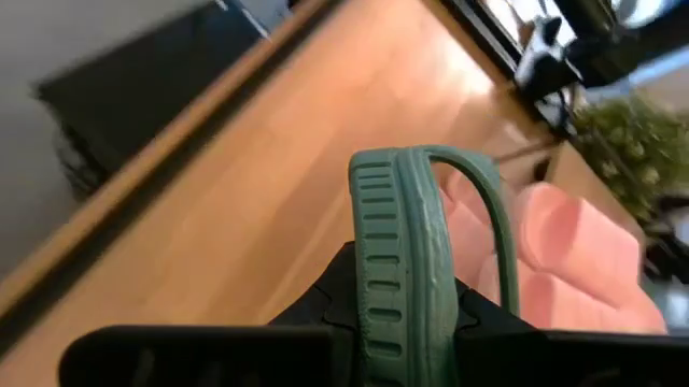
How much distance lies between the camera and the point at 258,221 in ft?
1.225

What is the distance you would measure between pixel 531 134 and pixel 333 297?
695 millimetres

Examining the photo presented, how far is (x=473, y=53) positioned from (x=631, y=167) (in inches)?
12.14

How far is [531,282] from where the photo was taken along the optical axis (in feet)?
0.984

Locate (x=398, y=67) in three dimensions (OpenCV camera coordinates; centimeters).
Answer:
(7.7, -19.4, 52.1)

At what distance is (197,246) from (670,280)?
1.067 m

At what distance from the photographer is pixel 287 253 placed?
15.02 inches

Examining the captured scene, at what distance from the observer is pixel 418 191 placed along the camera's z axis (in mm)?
77

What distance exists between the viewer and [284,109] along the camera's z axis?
0.415 meters

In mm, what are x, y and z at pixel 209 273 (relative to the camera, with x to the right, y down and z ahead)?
(-135, 75, 339)

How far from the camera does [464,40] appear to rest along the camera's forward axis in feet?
2.014

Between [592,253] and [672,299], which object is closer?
[592,253]

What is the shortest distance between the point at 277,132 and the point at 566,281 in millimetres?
328

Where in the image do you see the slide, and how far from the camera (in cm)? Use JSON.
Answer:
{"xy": [407, 268], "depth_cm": 6.7}

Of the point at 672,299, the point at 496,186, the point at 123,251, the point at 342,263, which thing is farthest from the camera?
the point at 672,299

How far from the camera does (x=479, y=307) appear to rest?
6.5cm

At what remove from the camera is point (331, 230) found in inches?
16.21

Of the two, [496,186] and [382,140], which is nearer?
[496,186]
